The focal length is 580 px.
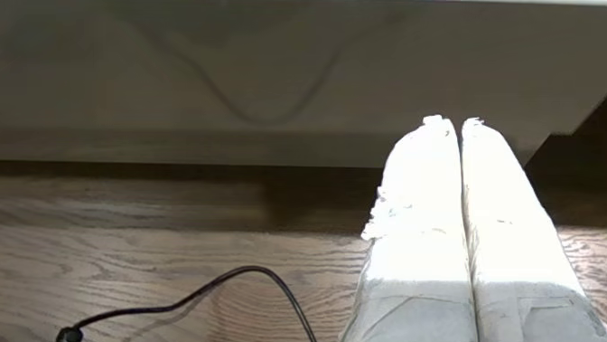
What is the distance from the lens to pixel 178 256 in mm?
915

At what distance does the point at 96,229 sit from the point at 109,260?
2.09 inches

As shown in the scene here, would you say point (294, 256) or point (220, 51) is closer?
point (220, 51)

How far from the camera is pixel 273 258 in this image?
0.887m

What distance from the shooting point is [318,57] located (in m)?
0.459

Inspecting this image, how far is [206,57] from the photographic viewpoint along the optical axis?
484 millimetres

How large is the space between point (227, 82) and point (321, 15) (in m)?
0.160

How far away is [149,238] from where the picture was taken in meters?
0.929

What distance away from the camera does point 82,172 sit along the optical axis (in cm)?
97.2

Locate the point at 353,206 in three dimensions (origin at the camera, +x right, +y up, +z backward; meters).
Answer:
(0.080, -0.054, -0.883)

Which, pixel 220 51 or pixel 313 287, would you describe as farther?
pixel 313 287

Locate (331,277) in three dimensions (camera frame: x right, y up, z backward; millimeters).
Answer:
(46, -157, -864)

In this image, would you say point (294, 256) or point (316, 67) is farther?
point (294, 256)

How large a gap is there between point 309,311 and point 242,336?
102 millimetres

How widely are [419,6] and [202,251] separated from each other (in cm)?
62.6

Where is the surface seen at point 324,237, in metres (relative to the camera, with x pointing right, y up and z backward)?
(0.036, -0.100, -0.880)

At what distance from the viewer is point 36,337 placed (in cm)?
92.4

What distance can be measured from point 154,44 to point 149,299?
53.2 centimetres

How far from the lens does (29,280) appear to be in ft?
3.105

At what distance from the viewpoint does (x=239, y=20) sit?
414 mm

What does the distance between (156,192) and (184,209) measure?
0.174ft
